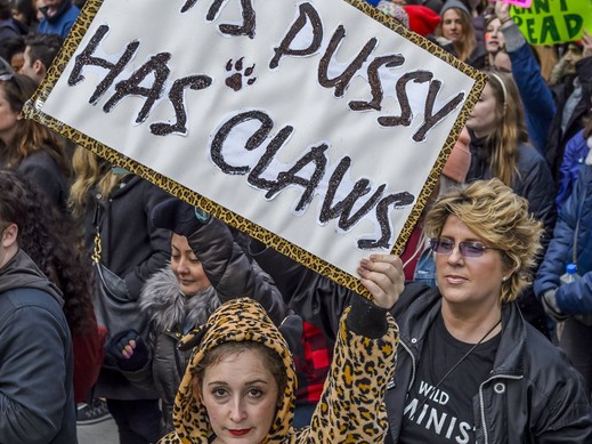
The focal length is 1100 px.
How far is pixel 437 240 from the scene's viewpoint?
3.36 metres

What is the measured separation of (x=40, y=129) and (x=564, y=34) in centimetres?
365

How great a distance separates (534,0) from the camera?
25.1 feet

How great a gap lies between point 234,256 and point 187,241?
0.19 meters

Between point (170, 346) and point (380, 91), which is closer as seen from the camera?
point (380, 91)

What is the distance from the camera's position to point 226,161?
2802 mm

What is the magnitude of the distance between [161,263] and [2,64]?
11.8ft

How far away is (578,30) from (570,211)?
252cm

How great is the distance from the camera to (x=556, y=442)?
3028mm

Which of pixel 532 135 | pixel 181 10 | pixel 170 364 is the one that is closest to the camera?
pixel 181 10

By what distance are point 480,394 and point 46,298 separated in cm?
137

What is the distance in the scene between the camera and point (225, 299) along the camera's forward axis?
3.62 m

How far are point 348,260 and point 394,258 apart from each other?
0.56 ft

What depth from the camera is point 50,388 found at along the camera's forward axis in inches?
130

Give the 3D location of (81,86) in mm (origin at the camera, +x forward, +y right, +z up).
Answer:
(2740, -537, 340)

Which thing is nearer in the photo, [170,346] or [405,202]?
[405,202]

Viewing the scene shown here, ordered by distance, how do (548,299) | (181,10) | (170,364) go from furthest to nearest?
(548,299), (170,364), (181,10)

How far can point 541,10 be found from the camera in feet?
24.9

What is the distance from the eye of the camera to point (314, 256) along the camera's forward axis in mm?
2769

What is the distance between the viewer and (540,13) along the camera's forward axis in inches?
299

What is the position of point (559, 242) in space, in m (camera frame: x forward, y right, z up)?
(5.21, 1.22, -0.09)

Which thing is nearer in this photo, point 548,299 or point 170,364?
point 170,364

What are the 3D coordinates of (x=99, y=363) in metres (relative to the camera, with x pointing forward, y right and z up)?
(4.01, -0.72, -0.52)
